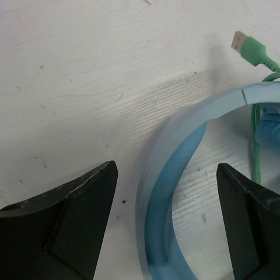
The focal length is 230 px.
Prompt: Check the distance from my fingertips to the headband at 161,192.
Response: About 0.019m from the headband at 161,192.

